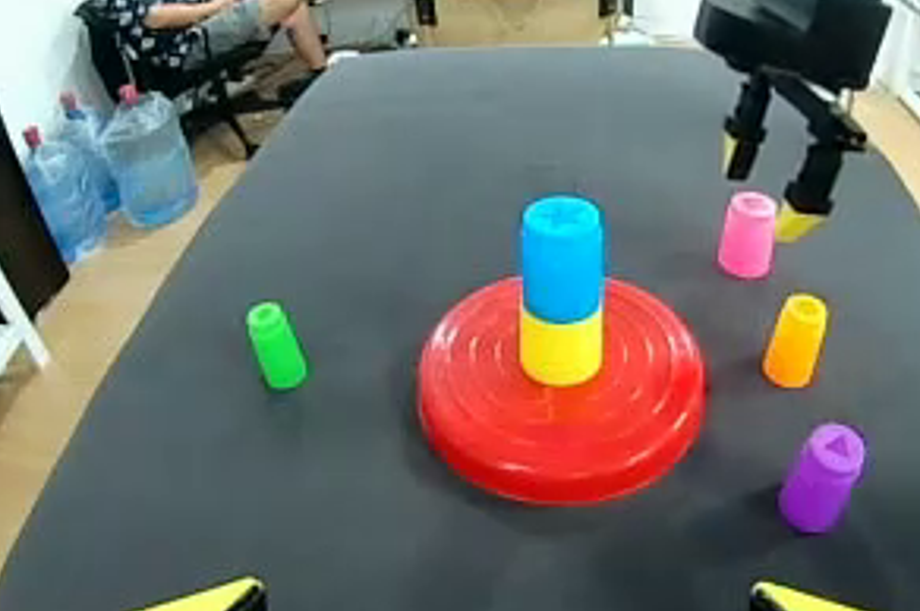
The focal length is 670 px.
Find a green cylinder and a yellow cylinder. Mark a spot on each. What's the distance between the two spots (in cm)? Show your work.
Green cylinder: pixel (278, 360), depth ≈ 40.2 cm
Yellow cylinder: pixel (559, 351), depth ≈ 35.6 cm
Gap in the image plane ≈ 17.2 cm
Depth gap = 40.2 − 35.6 = 4.6 cm
Distance = √(gap in the image plane² + depth gap²) = √(17.2² + 4.6²) = 17.8 cm
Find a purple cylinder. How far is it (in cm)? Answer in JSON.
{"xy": [827, 470], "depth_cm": 28.9}
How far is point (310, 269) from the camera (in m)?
0.51
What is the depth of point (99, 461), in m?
0.37
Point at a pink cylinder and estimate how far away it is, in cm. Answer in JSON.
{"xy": [748, 218], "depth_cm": 44.5}
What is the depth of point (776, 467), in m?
0.35
